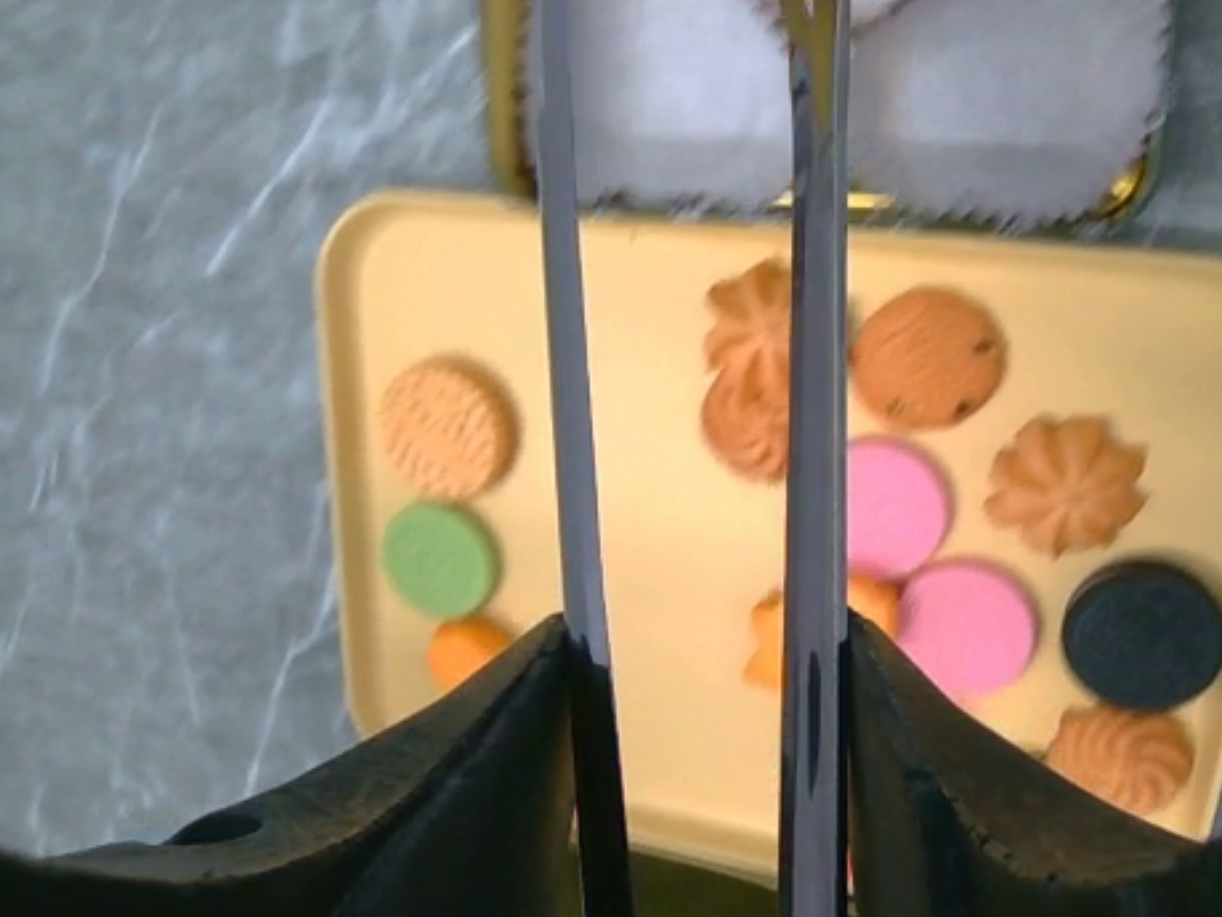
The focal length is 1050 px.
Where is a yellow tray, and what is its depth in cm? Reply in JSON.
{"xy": [1188, 349], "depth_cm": 28.7}
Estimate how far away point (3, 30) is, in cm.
36.9
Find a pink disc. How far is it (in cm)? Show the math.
Location: (899, 495)
Edge pixels: (900, 442), (900, 575)
Size in the image = 575 − 442 = 133 px
True size ≈ 4.2 cm
Distance from the camera = focal length × true size ÷ size in the image = 1050 × 4.2 ÷ 133 = 33.2 cm
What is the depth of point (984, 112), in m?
0.28
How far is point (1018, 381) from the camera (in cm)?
30.3
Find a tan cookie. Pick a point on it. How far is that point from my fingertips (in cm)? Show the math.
Where the fingertips would meet: pixel (707, 639), depth ≈ 14.9 cm
Tan cookie: pixel (928, 357), depth ≈ 30.1 cm
Forward = object depth − fingertip depth = 30.1 − 14.9 = 15.2 cm
Right of the fingertips ≈ 5.8 cm
Down from the fingertips ≈ -6.2 cm
Distance = √(forward² + right² + down²) = √(15.2² + 5.8² + (-6.2)²) = 17.4 cm
